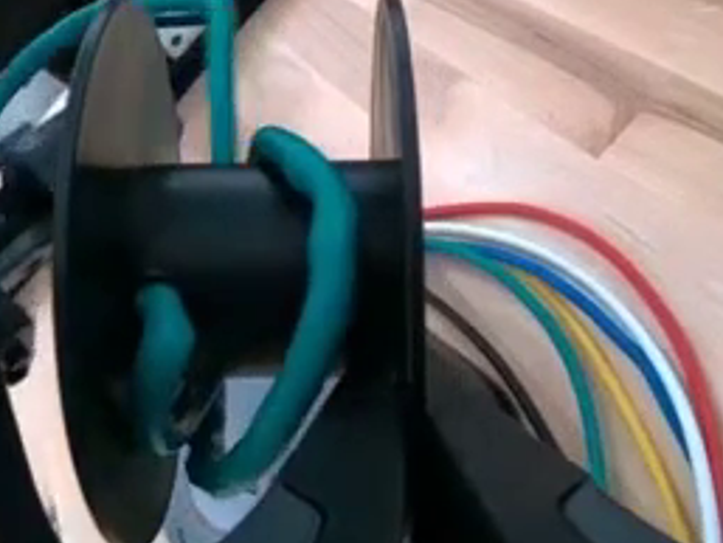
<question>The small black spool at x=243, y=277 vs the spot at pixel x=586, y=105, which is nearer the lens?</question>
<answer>small black spool at x=243, y=277</answer>
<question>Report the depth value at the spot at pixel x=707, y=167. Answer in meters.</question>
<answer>0.324</answer>
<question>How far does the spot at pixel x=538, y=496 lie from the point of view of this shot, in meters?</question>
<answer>0.071</answer>
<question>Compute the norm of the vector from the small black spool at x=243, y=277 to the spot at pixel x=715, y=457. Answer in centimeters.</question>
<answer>20.2</answer>
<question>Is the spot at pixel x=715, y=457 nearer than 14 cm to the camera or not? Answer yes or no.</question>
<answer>no</answer>
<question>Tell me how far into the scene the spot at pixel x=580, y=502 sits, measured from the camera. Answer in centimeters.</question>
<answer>7.0</answer>
